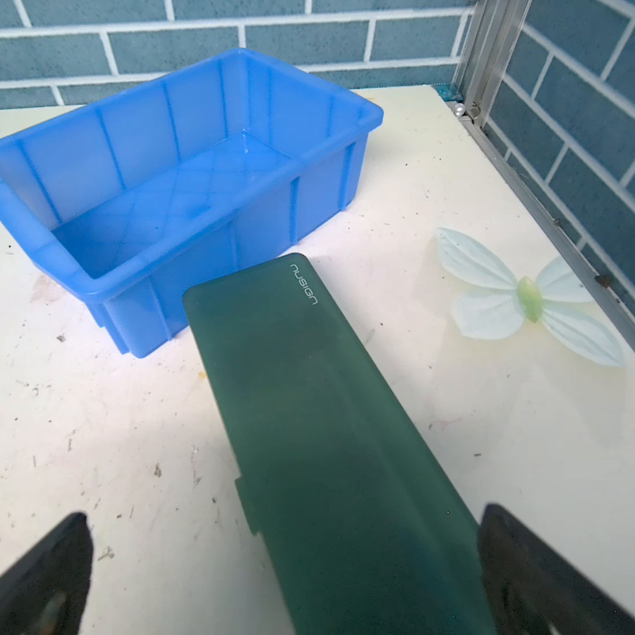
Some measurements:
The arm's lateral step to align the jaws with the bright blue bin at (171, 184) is 76 millimeters left.
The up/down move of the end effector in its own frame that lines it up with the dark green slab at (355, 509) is 42 millimeters down.
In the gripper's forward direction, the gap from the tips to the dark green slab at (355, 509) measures 34 millimeters.
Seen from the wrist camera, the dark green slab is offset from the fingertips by 31 millimeters right.
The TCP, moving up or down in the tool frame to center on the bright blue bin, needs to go 28 millimeters up.
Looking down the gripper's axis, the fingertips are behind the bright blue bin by 231 millimeters.
